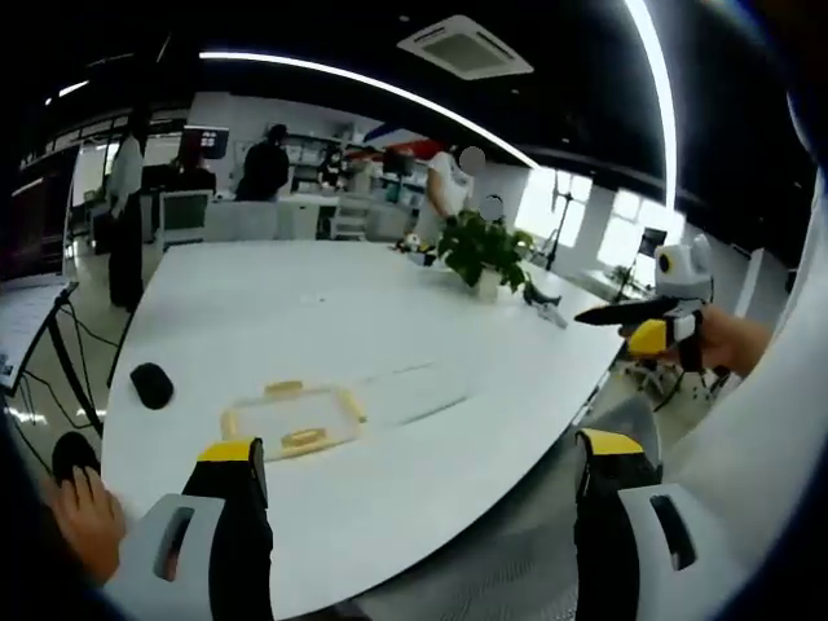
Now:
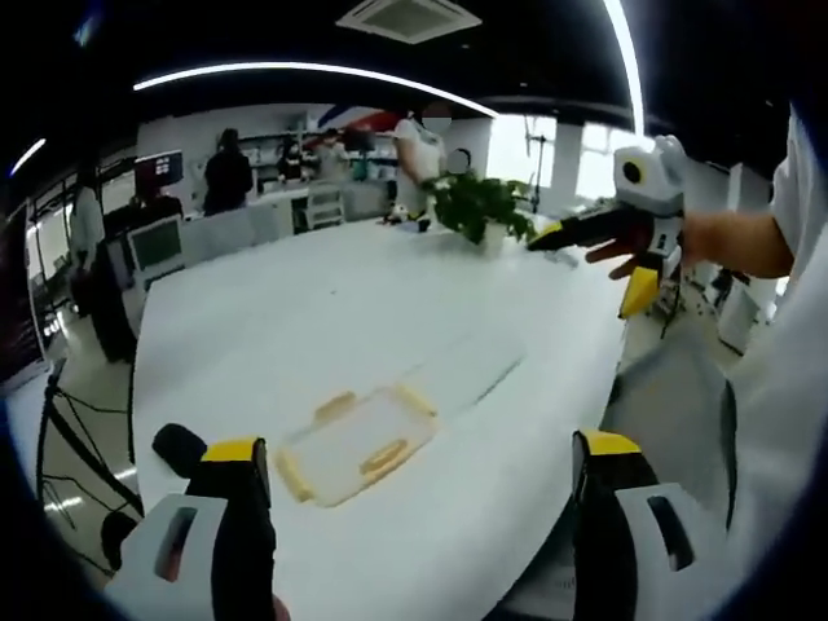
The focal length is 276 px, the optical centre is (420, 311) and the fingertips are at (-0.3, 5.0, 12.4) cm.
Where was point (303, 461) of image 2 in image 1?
[243, 423]
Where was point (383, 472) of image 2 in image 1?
[303, 451]
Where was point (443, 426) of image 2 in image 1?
[368, 432]
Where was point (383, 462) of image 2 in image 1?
[303, 442]
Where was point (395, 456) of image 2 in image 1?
[314, 440]
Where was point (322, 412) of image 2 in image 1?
[271, 390]
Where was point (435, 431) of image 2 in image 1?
[360, 434]
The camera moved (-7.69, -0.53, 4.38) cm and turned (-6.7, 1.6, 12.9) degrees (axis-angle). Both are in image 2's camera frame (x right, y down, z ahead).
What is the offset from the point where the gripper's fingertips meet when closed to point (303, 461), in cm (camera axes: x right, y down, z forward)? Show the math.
Same point in image 1: (243, 423)
Lens distortion: too large to triangulate
Depth ~ 26.6 cm
Right of the camera ~ -13.7 cm
Down from the camera ~ 17.6 cm
From the fingertips = (right, down, depth) - fingertips = (-13.7, 17.6, 26.6) - (-0.3, 5.0, 12.4) = (-13.4, 12.6, 14.2) cm
Between the fingers? no
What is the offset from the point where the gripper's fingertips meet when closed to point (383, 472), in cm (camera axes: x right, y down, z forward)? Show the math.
Same point in image 1: (303, 451)
Lens distortion: too large to triangulate
Depth ~ 26.5 cm
Right of the camera ~ -4.1 cm
Down from the camera ~ 17.8 cm
From the fingertips = (right, down, depth) - fingertips = (-4.1, 17.8, 26.5) - (-0.3, 5.0, 12.4) = (-3.8, 12.8, 14.1) cm
Between the fingers? no
